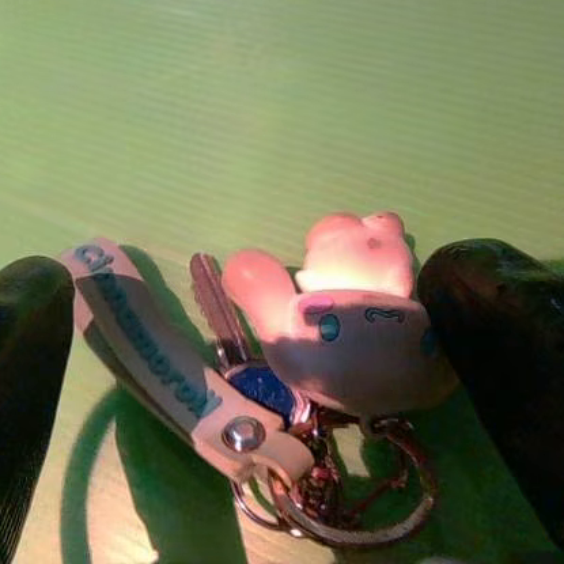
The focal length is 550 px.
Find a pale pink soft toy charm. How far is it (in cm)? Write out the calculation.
Location: (347, 340)
Opposite edges: (307, 238), (370, 419)
Size in the image = √((370 - 307)² + (419 - 238)²) = 192 px
True size ≈ 3.6 cm
Depth = focal length · true size / size in the image = 550 · 3.6 / 192 = 10.3 cm
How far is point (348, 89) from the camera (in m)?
0.136
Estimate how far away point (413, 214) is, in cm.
12.1
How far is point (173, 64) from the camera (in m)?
0.150
